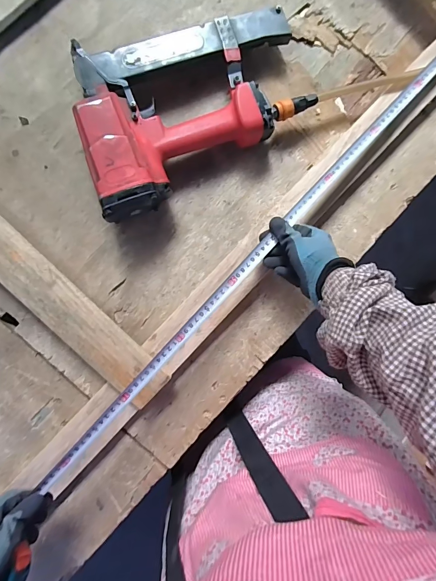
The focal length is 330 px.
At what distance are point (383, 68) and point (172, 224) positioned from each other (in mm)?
407

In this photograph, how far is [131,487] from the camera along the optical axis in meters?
0.493

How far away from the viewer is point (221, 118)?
0.439 m

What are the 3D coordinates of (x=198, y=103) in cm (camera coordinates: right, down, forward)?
(-2.9, -27.7, 47.8)

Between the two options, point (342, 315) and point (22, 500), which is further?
point (22, 500)

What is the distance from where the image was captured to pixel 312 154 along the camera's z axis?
0.502 meters

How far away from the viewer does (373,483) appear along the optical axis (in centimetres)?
33.7

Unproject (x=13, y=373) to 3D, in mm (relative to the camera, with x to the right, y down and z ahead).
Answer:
(-286, 115, 468)

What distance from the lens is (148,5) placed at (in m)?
0.462

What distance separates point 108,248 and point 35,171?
0.480 ft

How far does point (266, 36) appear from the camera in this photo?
449 mm

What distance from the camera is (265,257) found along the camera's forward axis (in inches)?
17.77

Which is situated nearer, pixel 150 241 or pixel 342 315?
pixel 342 315

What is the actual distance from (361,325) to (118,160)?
0.332m

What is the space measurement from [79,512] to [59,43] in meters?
0.664

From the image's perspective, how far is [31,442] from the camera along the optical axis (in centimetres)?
47.3

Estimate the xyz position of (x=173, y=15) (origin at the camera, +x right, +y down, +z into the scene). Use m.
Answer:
(-0.065, -0.404, 0.468)

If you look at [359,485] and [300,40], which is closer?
[359,485]

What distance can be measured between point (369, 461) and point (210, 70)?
53.6cm

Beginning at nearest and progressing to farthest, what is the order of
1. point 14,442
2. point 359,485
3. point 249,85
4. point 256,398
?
point 359,485 → point 249,85 → point 14,442 → point 256,398

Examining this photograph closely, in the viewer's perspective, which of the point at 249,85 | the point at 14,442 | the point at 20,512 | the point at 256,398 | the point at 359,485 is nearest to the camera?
the point at 359,485

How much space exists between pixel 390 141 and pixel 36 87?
52.2 centimetres

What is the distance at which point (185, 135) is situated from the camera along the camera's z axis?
428 mm
